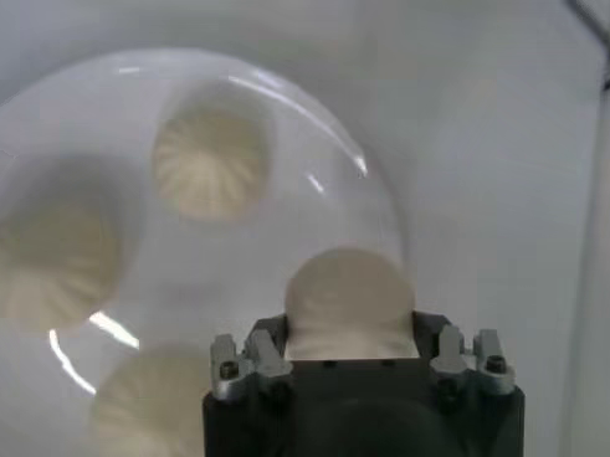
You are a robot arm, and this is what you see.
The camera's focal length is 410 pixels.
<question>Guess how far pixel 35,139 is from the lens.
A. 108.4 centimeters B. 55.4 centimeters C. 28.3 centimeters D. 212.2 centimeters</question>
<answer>C</answer>
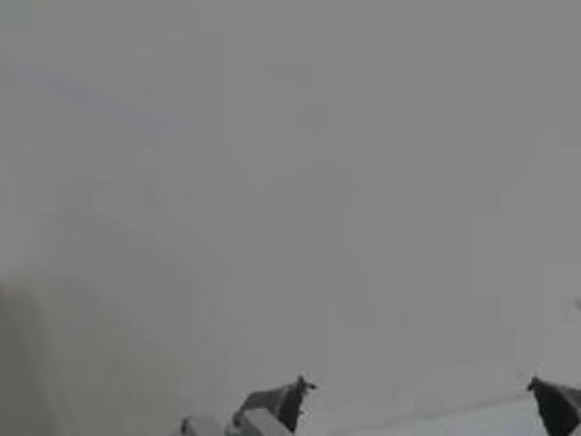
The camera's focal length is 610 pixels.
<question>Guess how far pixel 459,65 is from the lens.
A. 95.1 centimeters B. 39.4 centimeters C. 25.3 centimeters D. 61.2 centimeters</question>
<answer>D</answer>
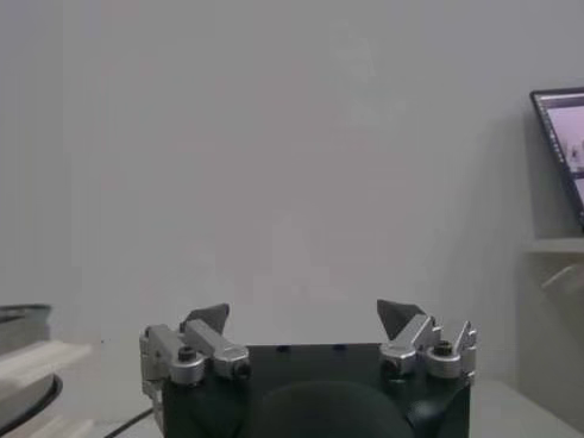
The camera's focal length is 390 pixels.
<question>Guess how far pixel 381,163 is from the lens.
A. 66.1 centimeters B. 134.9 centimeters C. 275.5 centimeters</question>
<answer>A</answer>
